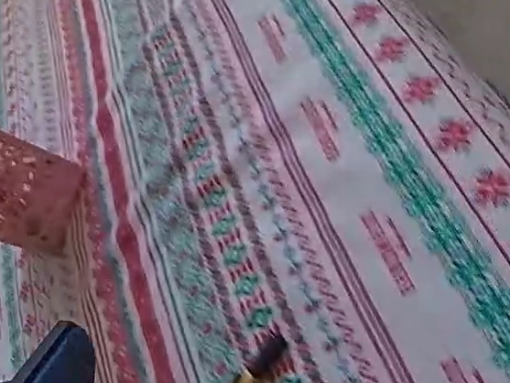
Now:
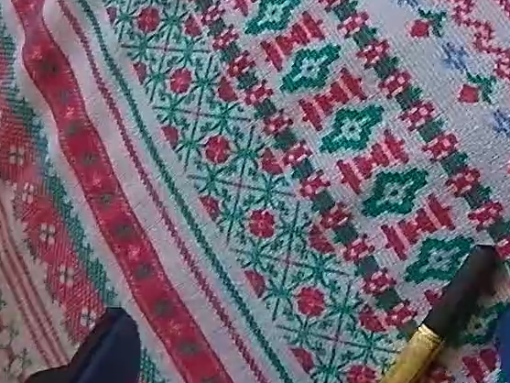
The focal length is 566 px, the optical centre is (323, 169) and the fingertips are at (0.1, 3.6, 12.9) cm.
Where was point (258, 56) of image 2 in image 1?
[215, 247]
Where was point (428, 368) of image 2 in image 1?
out of view
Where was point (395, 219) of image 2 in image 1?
[258, 331]
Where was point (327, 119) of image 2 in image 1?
[238, 279]
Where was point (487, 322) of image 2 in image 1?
out of view
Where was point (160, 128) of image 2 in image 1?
[173, 278]
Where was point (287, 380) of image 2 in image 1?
out of view
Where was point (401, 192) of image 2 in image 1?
[262, 318]
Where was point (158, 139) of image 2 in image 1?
[172, 283]
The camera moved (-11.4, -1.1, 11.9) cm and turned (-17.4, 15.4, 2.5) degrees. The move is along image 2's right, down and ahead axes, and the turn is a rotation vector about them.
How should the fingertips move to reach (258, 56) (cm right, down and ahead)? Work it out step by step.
In image 1: (215, 247)
Lens distortion: small
With the camera's turn undone = (215, 247) rotated by (17.4, -15.4, -2.5) degrees = (43, 81)
Disparity in x = 43 - 258 = -215 px
Pixels from centre = 43 - 323 = -280 px
Depth = (focal length * move right - pixels from centre * move ahead) / disparity = (566 * (-11.4) - (-280) * 11.9) / (-215) = (-6452.4 - (-3332)) / (-215) = -3120.4 / (-215) = 14.5 cm
Right of the camera = (x - centre x) * depth / focal length = (258 - 323) * 14.5 / 566 = -1.7 cm
Down from the camera = (y - centre y) * depth / focal length = (56 - 169) * 14.5 / 566 = -2.9 cm
From the fingertips = (right, down, depth) - fingertips = (-1.7, -2.9, 14.5) - (0.1, 3.6, 12.9) = (-1.8, -6.5, 1.6) cm
Between the fingers? no
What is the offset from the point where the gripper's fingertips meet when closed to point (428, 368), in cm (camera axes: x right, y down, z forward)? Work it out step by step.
In image 1: out of view, so can't triangulate
Depth by eye ≈ 12.6 cm
Right of the camera ≈ 2.5 cm
Down from the camera ≈ 4.7 cm
From the fingertips = (right, down, depth) - fingertips = (2.5, 4.7, 12.6) - (0.1, 3.6, 12.9) = (2.4, 1.1, -0.3) cm
Between the fingers? maybe
